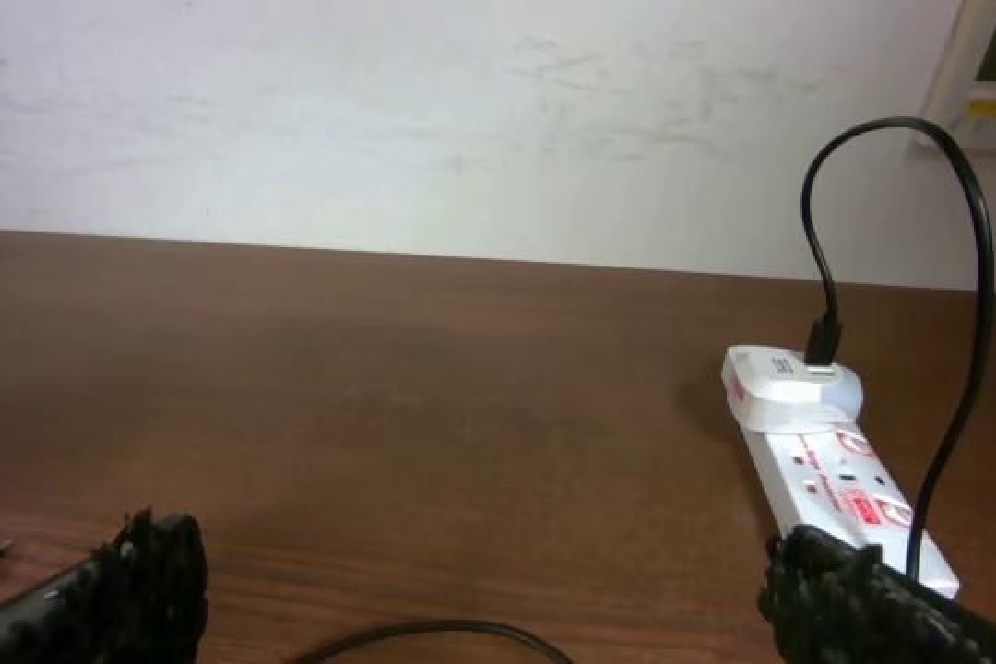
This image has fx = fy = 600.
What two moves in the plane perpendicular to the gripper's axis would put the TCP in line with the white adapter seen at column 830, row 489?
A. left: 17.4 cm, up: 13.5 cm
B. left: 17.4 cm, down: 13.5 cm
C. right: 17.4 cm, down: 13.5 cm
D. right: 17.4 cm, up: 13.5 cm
C
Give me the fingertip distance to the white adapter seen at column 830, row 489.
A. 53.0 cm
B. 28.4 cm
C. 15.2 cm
B
